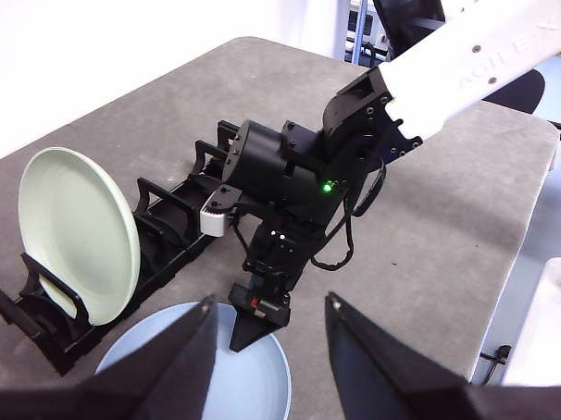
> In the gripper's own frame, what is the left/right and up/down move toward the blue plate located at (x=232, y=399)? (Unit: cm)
left by 4.0 centimeters, then down by 25.0 centimeters
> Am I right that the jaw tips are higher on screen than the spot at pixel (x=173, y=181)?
no
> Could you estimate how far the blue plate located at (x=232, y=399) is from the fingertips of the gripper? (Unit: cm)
34.0 centimeters
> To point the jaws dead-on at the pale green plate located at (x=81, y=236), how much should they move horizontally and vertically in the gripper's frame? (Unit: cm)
left by 21.9 centimeters, then down by 11.3 centimeters
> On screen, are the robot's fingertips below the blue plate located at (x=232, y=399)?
no
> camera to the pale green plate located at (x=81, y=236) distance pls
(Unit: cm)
48.5 centimeters
